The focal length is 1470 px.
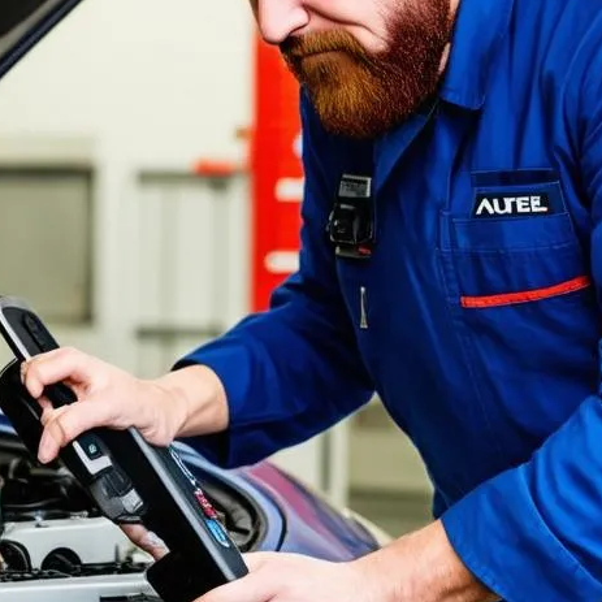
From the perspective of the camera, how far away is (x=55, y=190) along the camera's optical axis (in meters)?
4.58

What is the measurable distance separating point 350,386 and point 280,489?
1.03 feet

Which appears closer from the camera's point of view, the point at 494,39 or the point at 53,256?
the point at 494,39

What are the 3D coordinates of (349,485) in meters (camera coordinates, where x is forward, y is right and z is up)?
(4.44, 0.14, -0.55)

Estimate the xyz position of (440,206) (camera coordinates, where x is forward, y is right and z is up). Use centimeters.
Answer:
(129, 12, 8)

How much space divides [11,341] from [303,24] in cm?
39

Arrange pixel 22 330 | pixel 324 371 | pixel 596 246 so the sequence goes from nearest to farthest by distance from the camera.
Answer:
pixel 596 246 < pixel 22 330 < pixel 324 371

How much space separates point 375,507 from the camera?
4.46 m

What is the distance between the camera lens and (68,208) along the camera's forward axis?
4579 mm

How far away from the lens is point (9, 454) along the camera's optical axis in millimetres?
2005

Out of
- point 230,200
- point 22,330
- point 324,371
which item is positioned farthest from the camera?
point 230,200

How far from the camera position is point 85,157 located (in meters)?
4.54

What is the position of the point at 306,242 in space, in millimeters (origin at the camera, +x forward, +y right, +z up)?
(1603, 6, 64)

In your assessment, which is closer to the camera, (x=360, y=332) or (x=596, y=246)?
(x=596, y=246)

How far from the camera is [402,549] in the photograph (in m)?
1.15

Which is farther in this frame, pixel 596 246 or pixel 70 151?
pixel 70 151

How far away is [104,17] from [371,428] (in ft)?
4.90

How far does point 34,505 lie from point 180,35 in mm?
2891

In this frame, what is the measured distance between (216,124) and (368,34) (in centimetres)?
326

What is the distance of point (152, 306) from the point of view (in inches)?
179

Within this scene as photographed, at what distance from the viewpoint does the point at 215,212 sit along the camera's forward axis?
4492 millimetres

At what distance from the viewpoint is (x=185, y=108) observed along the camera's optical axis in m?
4.46

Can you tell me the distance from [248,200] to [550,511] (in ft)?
11.2
